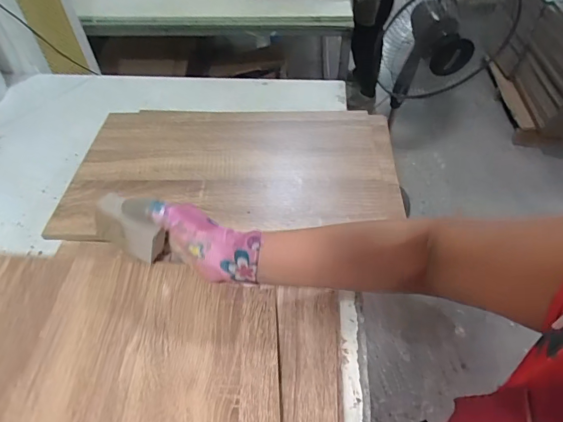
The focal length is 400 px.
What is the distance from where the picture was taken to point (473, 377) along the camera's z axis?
56.03 inches

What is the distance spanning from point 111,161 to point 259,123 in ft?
1.00

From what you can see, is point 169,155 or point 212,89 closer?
point 169,155

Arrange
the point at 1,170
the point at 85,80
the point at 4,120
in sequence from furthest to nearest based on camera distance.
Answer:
the point at 85,80
the point at 4,120
the point at 1,170

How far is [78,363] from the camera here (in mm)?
348

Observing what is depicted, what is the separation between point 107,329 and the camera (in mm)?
377

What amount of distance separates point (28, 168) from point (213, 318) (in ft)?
2.31

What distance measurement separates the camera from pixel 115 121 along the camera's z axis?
86.5cm

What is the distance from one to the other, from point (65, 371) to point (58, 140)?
0.76m

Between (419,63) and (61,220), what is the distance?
1097 millimetres

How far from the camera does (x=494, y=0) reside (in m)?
1.84

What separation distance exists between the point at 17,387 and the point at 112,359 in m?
0.07

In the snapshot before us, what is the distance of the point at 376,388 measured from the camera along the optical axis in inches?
55.20

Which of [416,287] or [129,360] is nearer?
[129,360]

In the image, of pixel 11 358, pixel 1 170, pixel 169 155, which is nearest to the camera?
pixel 11 358

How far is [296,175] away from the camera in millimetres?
722

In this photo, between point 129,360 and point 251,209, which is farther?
point 251,209

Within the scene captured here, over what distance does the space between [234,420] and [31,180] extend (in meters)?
0.74

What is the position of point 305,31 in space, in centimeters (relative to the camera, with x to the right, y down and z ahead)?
(9.6, -73.1, 160.5)

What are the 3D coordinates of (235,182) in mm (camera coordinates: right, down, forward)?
(-82, -51, 712)

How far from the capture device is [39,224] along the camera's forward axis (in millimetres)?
750

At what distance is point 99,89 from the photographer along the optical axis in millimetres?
1091

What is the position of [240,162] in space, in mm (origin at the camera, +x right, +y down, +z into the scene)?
(-78, -93, 755)
